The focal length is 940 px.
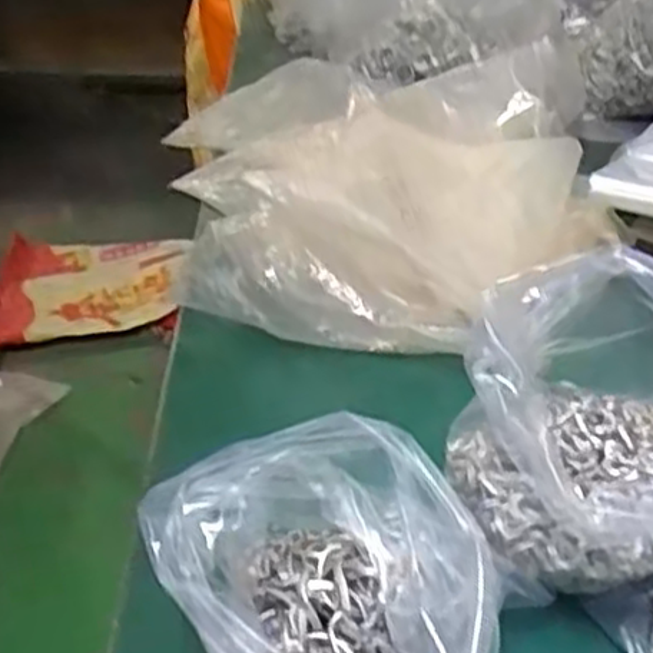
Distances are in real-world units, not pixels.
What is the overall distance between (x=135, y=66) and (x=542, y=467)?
2.124m

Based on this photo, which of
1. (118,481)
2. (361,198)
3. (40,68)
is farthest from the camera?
(40,68)

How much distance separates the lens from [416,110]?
0.905 metres

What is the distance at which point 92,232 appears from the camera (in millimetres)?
2168

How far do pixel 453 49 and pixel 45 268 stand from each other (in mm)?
1240

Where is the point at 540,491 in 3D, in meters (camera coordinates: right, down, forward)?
(0.104, 0.080, 0.453)

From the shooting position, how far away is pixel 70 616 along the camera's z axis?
1341 millimetres

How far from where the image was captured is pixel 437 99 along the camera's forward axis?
90.9 cm

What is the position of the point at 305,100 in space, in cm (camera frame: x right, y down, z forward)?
(-2.3, -24.8, 102.6)

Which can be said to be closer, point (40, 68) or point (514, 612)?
point (514, 612)

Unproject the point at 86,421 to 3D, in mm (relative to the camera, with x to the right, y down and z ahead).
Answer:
(-419, 166, 1658)

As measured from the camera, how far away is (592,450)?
1.595ft

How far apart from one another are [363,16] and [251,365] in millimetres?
648

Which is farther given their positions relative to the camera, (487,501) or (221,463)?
(487,501)

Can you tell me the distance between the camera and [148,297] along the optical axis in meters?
1.851

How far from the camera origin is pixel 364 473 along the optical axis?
444 millimetres

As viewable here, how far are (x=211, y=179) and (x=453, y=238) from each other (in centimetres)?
24.8

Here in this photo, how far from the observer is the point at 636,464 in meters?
0.483

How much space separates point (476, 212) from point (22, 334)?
1.298 meters

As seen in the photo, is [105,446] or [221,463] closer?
[221,463]

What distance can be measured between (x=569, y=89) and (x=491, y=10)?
0.120m

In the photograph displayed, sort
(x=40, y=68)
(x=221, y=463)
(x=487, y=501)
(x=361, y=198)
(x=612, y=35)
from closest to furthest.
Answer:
(x=221, y=463)
(x=487, y=501)
(x=361, y=198)
(x=612, y=35)
(x=40, y=68)

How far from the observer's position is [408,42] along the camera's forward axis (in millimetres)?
1010
